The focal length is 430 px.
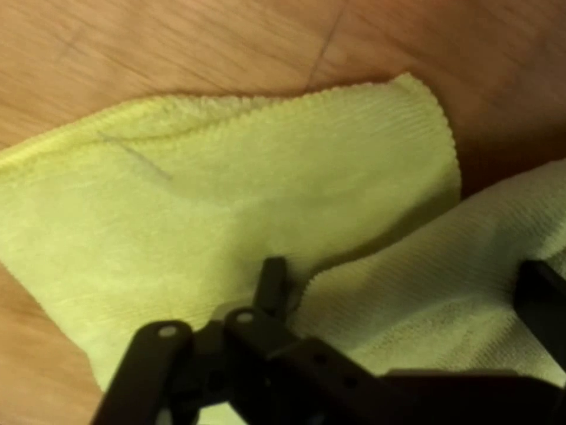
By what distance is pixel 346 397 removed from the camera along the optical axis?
0.260 feet

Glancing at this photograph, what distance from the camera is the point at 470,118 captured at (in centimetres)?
13.6

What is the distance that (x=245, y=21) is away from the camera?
0.423 ft

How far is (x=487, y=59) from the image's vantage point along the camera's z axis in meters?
0.13

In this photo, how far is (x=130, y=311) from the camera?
0.566 feet

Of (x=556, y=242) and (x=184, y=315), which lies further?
(x=184, y=315)

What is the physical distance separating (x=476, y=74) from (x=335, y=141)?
1.89 inches

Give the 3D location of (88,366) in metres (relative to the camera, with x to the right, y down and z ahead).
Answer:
(-0.084, 0.067, 0.197)

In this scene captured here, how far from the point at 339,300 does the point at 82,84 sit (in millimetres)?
107

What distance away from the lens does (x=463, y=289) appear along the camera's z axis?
0.14 meters

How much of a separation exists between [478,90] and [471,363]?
3.82 inches

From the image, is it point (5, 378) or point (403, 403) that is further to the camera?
point (5, 378)

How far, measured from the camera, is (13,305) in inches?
7.27

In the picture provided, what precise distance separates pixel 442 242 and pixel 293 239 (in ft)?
0.17

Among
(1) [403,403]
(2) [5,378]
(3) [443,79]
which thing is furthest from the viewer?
(2) [5,378]

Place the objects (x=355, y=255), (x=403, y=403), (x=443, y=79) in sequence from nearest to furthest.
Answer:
(x=403, y=403), (x=443, y=79), (x=355, y=255)

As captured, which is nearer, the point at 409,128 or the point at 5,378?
the point at 409,128

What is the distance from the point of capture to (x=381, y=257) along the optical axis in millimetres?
144

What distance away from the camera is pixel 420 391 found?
0.09 m

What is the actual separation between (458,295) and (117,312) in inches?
5.03

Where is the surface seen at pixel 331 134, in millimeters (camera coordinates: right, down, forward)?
(16, -25, 137)

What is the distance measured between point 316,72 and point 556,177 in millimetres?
83

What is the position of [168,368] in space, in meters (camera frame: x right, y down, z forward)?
(-0.025, 0.034, 0.096)
